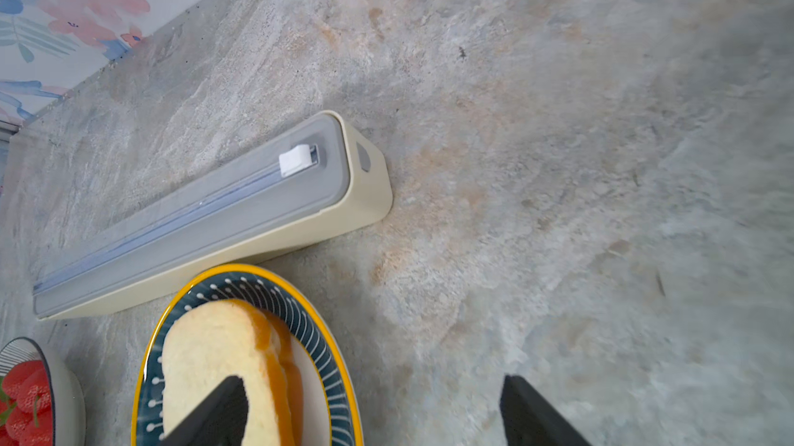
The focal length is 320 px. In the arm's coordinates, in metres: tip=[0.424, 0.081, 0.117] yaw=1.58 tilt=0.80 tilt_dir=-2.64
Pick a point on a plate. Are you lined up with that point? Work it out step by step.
Plate: at (331, 433)
Going straight down, the gripper lands at: (459, 342)
Error right in the picture ≈ -0.077 m
Error up in the picture ≈ -0.053 m
Picture right, in the arm's axes = (cos(yaw), sin(yaw)) = (cos(1.58), sin(1.58)) = (-0.009, 1.000)
Picture up, in the arm's axes = (-sin(yaw), cos(yaw)) = (-1.000, -0.009)
Move = error right × picture right + error up × picture up = -0.077 × (-0.009, 1.000) + (-0.053) × (-1.000, -0.009) = (0.054, -0.077) m
Goal = tip + move = (0.424, 0.081) + (0.054, -0.077) = (0.478, 0.004) m
Length of the move = √(0.054² + (-0.077)²) = 0.094 m
Lined up (within 0.02 m)? 0.094 ≥ 0.02, so no
